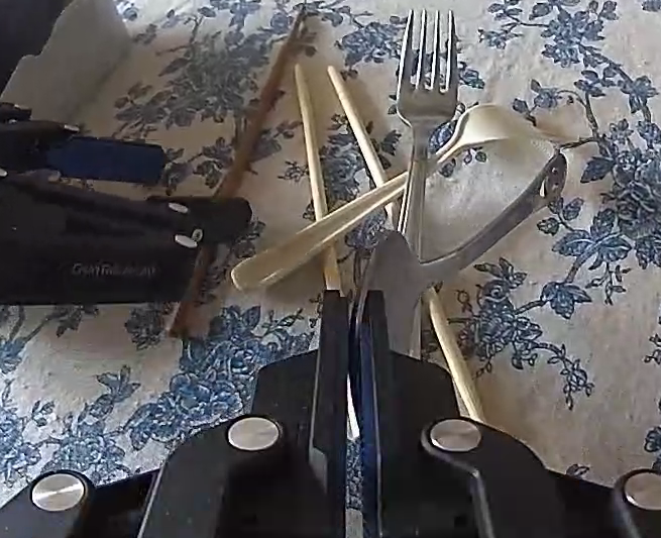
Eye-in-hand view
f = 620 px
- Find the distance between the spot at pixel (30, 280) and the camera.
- 148 mm
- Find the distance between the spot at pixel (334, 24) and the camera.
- 329 mm
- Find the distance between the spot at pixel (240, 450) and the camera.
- 81 mm
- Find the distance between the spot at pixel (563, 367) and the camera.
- 205 mm
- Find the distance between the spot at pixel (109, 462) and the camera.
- 211 mm
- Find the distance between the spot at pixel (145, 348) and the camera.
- 235 mm
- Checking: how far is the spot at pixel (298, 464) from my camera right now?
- 82 mm
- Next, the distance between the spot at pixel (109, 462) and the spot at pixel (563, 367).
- 164 mm
